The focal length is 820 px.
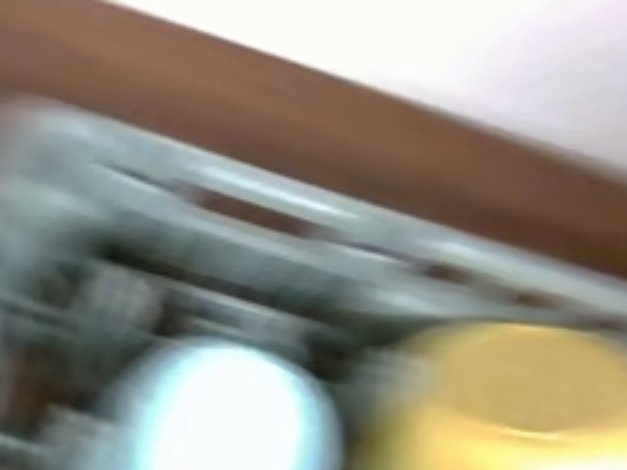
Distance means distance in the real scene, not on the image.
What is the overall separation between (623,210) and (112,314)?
1.067 ft

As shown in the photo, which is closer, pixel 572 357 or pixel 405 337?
pixel 572 357

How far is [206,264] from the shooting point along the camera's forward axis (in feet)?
1.198

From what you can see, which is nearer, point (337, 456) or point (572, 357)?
point (572, 357)

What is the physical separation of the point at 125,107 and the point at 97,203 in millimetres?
116

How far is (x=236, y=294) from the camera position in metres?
0.377

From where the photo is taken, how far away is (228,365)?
10.23 inches

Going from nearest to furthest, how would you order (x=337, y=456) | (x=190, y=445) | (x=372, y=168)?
(x=190, y=445)
(x=337, y=456)
(x=372, y=168)

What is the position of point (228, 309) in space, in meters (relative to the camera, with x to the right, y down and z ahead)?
(-0.040, 0.035, 0.376)

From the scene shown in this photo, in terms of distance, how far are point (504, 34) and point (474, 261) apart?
0.533 ft

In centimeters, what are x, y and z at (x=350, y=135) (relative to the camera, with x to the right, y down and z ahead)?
(1.8, -5.5, 47.6)

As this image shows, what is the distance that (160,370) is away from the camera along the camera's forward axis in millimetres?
265

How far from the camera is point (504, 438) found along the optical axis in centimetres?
29.4

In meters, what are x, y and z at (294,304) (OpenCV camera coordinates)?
(-0.010, 0.032, 0.380)

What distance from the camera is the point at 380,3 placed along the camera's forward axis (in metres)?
0.444

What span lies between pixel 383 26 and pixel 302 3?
1.77 inches

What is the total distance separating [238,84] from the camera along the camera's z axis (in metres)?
0.463

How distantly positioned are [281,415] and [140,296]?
0.130 meters

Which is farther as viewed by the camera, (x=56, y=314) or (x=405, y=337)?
(x=405, y=337)

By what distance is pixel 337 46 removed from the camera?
471 millimetres

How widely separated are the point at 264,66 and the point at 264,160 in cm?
6.2

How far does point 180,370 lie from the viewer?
0.256 m

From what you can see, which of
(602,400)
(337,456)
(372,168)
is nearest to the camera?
(602,400)
